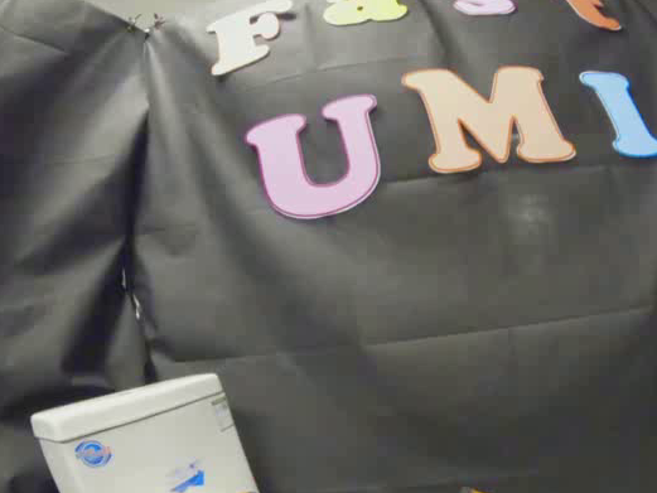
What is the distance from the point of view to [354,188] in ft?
2.911

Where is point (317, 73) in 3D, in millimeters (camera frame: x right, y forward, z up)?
(-38, 969, 510)

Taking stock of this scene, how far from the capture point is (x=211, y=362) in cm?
88.6

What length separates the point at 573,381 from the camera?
689mm

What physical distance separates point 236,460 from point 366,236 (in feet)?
1.868

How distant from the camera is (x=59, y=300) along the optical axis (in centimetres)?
72.3

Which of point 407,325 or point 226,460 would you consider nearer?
point 226,460

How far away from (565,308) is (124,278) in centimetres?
101.0

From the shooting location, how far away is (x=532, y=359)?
72.0 centimetres

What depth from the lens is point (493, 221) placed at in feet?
2.644

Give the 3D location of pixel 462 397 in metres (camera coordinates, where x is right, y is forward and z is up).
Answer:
(0.266, 0.736, -0.337)

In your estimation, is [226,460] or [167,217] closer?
[226,460]

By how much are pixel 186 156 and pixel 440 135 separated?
61.9 cm

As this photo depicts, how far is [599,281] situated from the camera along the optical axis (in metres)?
0.723

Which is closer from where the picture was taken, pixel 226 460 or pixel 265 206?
pixel 226 460

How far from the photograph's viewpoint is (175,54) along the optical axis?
112.4 cm

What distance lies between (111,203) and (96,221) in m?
0.072
